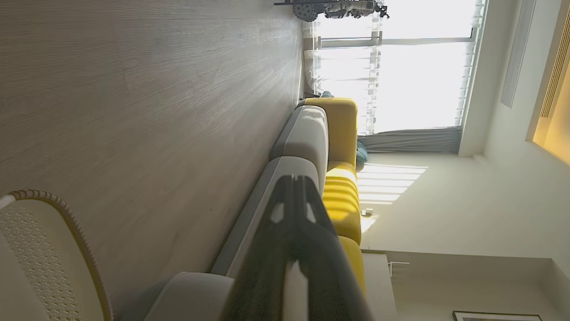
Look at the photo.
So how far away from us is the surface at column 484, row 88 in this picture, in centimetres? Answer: 374.8 centimetres
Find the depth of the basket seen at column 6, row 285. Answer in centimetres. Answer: 41.1 centimetres
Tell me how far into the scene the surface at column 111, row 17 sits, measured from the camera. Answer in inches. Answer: 25.9 inches
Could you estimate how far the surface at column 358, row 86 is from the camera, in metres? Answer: 4.034 metres
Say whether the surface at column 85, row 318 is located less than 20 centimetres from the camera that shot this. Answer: no
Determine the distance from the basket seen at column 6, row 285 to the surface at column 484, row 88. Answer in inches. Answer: 183.8 inches
